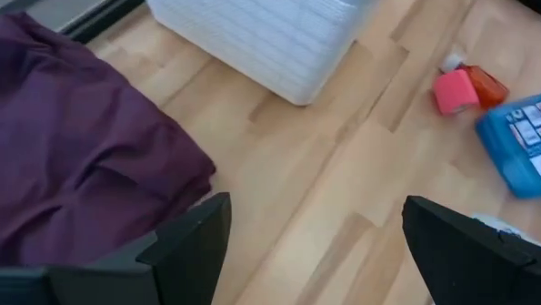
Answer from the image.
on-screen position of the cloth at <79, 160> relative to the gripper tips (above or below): Above
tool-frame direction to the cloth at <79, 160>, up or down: Down
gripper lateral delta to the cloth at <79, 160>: Left 21.7 centimetres
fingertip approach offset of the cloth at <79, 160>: 16.8 centimetres
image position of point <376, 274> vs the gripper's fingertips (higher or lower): Lower
